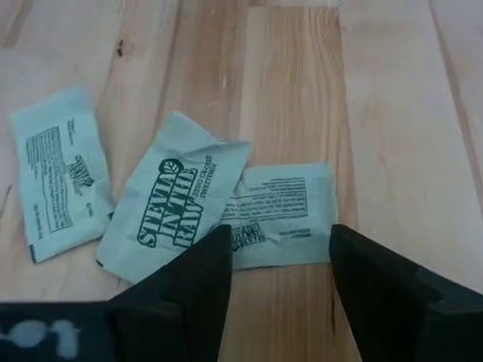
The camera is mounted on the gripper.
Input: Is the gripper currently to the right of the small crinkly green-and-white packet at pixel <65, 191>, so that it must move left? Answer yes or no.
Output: Yes
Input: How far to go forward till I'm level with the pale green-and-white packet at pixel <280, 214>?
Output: About 0.008 m
